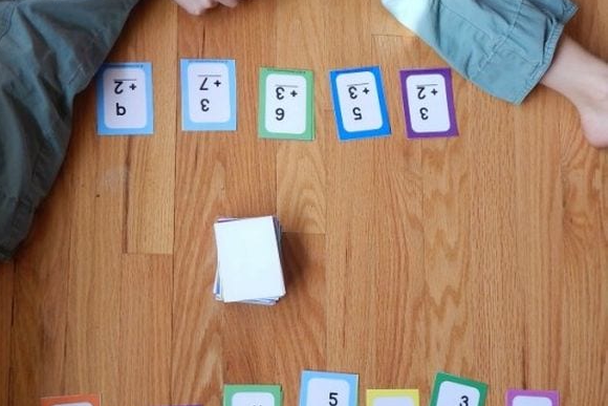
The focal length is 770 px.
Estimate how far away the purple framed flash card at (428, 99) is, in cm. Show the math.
Edges: (424, 68), (432, 137)
Actual span ≈ 10.8 cm
Span in the image = √((432 - 424)² + (137 - 68)²) = 69 px
Depth = focal length · actual span / span in the image = 770 · 10.8 / 69 = 120.5 cm
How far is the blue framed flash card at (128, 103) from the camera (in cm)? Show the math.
Edges: (124, 62), (124, 135)
Actual span ≈ 11.1 cm
Span in the image = 135 - 62 = 73 px
Depth = focal length · actual span / span in the image = 770 · 11.1 / 73 = 117.1 cm
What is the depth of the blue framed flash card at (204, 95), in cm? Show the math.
Edges: (208, 59), (208, 131)
Actual span ≈ 11.0 cm
Span in the image = 131 - 59 = 72 px
Depth = focal length · actual span / span in the image = 770 · 11.0 / 72 = 117.6 cm
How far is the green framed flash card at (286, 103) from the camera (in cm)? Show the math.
Edges: (287, 69), (287, 139)
Actual span ≈ 10.8 cm
Span in the image = 139 - 69 = 70 px
Depth = focal length · actual span / span in the image = 770 · 10.8 / 70 = 118.8 cm
